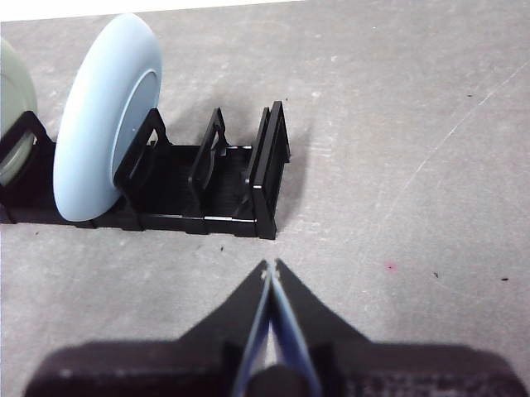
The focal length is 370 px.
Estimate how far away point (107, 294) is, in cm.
35.2
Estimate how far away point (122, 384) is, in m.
0.052
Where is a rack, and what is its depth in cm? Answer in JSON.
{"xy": [216, 186], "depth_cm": 40.3}
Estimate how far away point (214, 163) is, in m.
0.410
